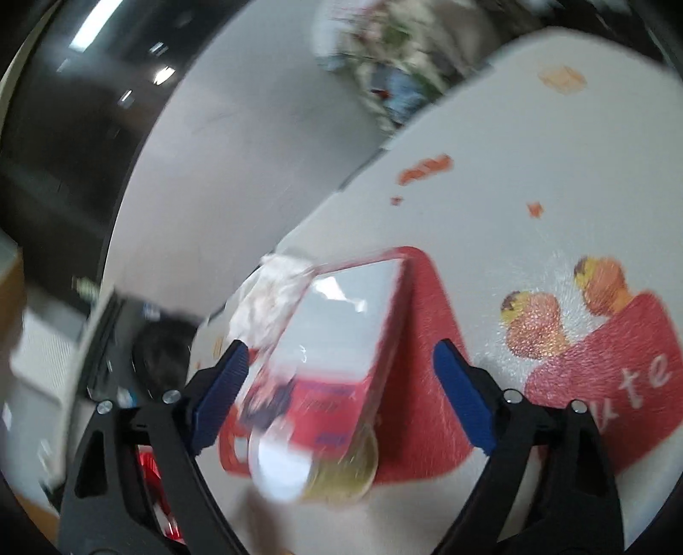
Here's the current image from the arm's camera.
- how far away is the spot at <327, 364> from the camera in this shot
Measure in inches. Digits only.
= 5.9
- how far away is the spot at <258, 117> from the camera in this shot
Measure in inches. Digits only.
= 31.7
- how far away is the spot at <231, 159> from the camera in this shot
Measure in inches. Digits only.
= 34.3
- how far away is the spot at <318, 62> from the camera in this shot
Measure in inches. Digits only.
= 28.6
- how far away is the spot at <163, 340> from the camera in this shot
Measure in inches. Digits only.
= 40.1
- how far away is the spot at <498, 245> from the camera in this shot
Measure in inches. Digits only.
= 5.8
